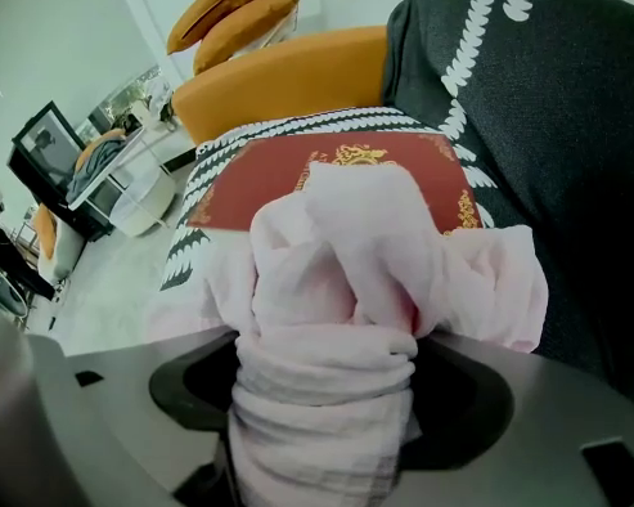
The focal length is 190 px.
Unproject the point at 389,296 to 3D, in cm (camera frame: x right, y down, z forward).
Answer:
(2.9, 1.8, 7.5)

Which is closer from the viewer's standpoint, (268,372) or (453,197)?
(268,372)

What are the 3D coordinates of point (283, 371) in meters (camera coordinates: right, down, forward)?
(-0.012, 0.045, 0.068)

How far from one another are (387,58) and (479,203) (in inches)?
15.36

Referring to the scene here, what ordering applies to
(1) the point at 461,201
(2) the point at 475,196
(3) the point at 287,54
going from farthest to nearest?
(3) the point at 287,54
(2) the point at 475,196
(1) the point at 461,201

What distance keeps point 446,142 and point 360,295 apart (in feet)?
0.691

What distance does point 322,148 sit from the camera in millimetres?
205

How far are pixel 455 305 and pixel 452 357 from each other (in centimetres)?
2.7

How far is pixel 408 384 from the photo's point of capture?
75 millimetres

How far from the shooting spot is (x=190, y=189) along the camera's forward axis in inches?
13.61

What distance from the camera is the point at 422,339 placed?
79 mm

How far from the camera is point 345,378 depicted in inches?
2.64

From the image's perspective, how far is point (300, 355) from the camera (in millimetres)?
70

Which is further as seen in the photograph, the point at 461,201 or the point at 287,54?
the point at 287,54

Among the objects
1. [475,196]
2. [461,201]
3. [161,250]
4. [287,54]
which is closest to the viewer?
[461,201]

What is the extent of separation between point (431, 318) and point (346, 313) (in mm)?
37

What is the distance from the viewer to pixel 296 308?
0.259 feet

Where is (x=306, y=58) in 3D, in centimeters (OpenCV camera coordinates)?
(-2.3, -41.3, 29.4)

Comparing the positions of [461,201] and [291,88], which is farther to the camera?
[291,88]

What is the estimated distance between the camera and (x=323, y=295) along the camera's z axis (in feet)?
0.261

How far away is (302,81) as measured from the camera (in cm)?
33.5

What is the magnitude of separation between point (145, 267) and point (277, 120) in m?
0.994

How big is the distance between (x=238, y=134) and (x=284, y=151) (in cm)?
27.6
